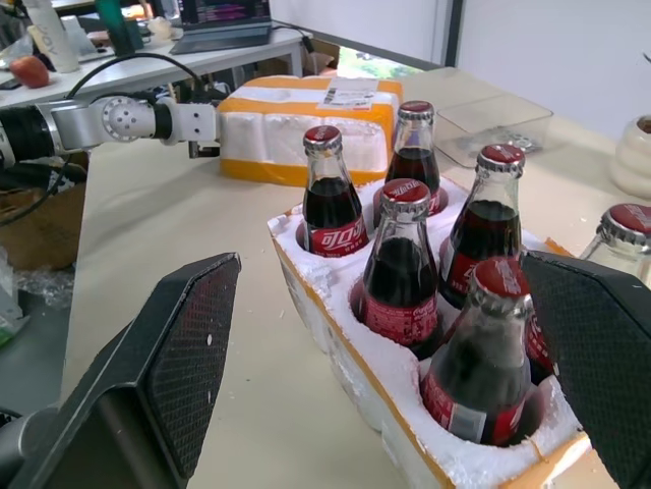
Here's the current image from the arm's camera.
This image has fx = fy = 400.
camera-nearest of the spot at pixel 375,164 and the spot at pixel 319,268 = the spot at pixel 319,268
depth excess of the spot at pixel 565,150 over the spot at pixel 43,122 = 94 millimetres
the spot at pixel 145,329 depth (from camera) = 65 millimetres
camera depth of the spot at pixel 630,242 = 191 millimetres
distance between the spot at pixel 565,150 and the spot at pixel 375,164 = 267 millimetres
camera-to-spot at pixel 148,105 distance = 520 millimetres
